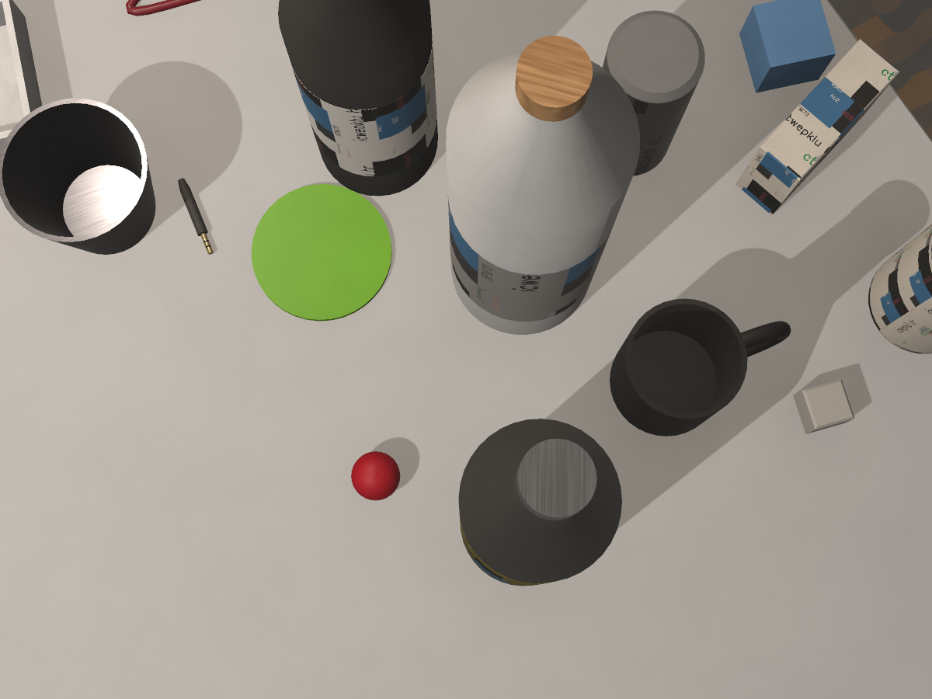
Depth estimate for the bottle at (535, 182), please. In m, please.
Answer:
0.565
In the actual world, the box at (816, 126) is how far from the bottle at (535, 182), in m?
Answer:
0.272
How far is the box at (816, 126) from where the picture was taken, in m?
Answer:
0.766
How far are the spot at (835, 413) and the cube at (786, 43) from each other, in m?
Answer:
0.228
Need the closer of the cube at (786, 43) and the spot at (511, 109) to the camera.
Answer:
spot at (511, 109)
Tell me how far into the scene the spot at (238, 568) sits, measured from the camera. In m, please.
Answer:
0.791
